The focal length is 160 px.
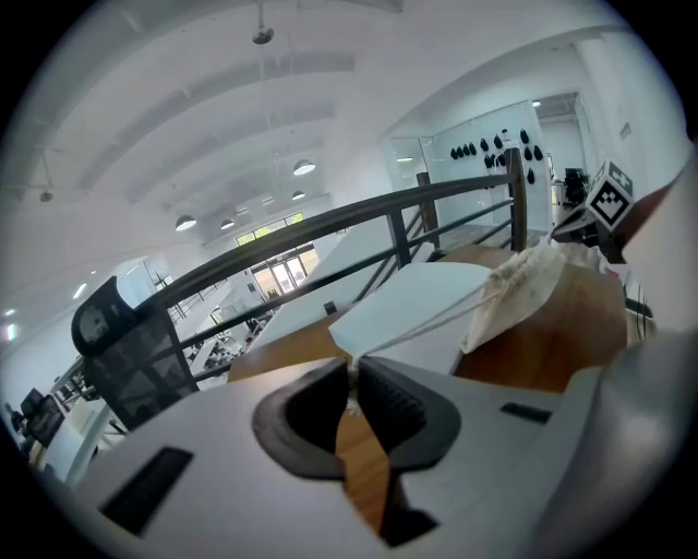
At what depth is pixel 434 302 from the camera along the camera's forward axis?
0.29m

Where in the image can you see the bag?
[521, 294]

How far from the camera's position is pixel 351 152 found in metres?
3.57

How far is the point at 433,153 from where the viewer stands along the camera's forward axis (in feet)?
10.90

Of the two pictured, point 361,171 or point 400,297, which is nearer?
point 400,297

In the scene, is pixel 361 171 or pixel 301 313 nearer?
pixel 301 313

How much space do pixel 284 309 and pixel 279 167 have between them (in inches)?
187.70

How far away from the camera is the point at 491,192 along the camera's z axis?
2669mm

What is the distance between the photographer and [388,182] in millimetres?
3172

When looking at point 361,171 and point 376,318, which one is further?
point 361,171

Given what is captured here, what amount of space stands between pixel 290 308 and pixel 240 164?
434.3cm

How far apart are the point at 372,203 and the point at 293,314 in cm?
197.7

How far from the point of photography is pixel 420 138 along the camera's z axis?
312.5cm

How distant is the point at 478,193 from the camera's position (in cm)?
294.6

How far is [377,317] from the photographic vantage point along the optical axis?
0.32 meters

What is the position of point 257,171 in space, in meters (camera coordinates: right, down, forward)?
(-2.874, -3.262, 4.181)

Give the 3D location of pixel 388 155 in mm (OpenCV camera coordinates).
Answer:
(801, -2574, 2967)

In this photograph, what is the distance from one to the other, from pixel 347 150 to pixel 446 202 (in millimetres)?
2885
